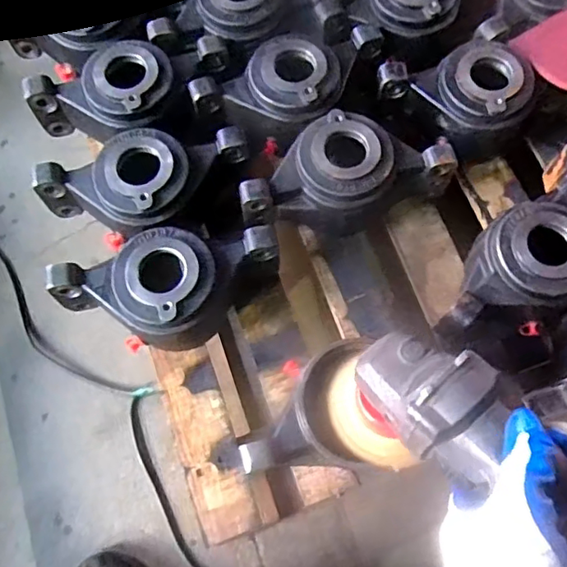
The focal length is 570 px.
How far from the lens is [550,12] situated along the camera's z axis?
671 millimetres

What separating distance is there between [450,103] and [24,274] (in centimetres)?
58.5

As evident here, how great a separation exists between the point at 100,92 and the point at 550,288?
0.507m

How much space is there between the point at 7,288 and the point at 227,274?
1.215 ft

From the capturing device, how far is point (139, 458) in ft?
2.241

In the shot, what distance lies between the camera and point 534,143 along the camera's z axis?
2.361ft

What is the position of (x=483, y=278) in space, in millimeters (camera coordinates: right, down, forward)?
(203, -5, 576)

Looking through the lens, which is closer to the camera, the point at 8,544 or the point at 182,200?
the point at 182,200

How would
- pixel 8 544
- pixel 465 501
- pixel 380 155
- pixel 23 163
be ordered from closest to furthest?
pixel 465 501, pixel 380 155, pixel 8 544, pixel 23 163

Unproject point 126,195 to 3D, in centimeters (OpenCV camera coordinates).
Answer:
(-16.0, -8.9, 57.6)

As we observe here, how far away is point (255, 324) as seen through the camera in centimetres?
63.0

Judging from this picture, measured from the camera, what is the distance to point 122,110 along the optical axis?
1.997 feet

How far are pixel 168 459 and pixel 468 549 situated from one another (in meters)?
0.447

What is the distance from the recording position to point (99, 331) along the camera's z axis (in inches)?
28.83

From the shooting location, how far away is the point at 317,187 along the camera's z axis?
0.590m

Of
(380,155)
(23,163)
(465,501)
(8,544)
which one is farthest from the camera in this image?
(23,163)

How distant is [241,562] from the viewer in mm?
644

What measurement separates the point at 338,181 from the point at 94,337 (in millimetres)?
379

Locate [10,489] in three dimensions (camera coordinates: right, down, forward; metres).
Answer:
(-0.323, 0.243, 0.669)

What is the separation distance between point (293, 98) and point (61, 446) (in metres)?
0.496

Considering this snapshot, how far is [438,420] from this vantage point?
352 millimetres

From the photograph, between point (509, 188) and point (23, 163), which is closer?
point (509, 188)

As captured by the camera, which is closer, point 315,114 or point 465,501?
point 465,501
